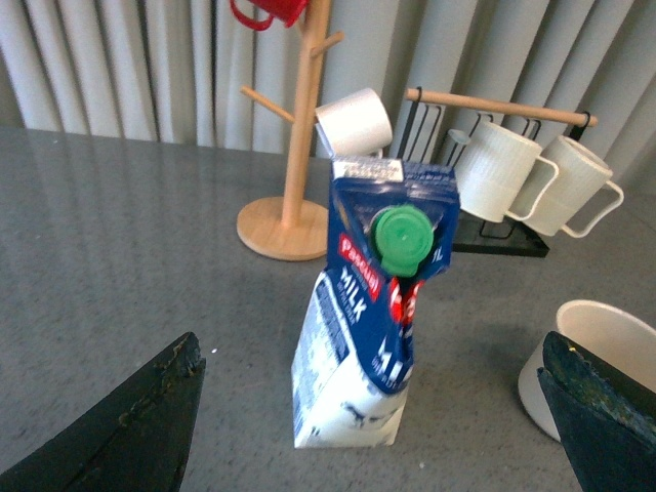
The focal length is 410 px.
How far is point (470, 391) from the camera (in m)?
0.359
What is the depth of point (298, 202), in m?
0.477
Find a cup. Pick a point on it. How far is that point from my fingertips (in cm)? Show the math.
Where the fingertips would meet: pixel (364, 338), depth ~ 10.2 cm
Cup: pixel (497, 161), depth ~ 44.7 cm
Forward = object depth - fingertip depth = 44.7 - 10.2 = 34.5 cm
Right of the fingertips ~ 17.6 cm
Down from the fingertips ~ -12.2 cm
Distance = sqrt(forward**2 + right**2 + down**2) = sqrt(34.5**2 + 17.6**2 + (-12.2)**2) = 40.6 cm
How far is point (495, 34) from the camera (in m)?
0.603
